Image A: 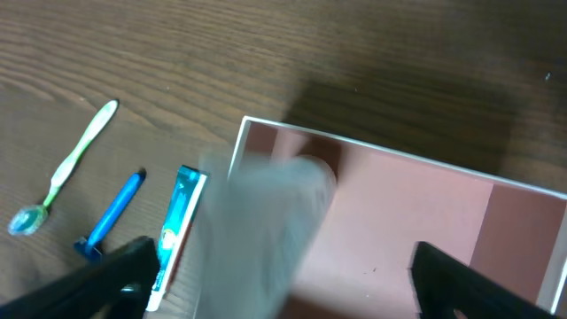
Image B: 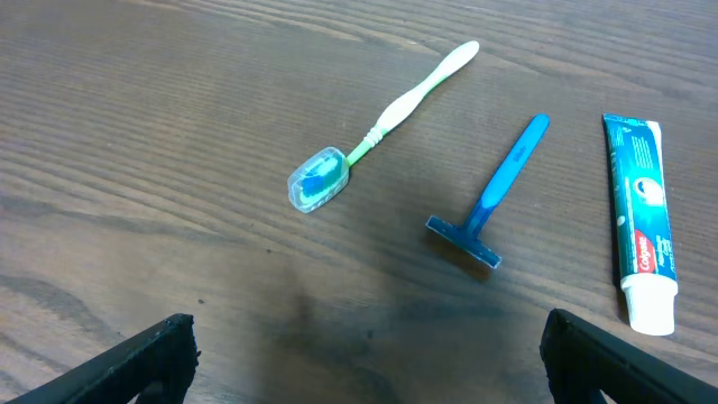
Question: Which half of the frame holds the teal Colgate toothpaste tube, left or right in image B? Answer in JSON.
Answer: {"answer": "right"}

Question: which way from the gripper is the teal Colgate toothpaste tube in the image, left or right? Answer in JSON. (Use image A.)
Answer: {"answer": "left"}

